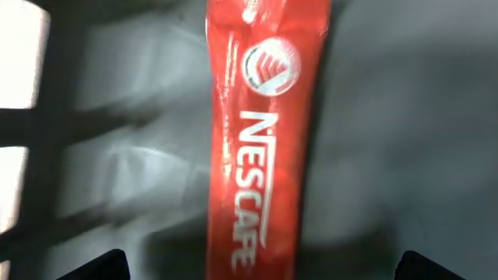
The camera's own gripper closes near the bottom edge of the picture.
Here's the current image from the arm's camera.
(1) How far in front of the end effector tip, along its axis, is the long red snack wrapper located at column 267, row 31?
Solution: 1.5 cm
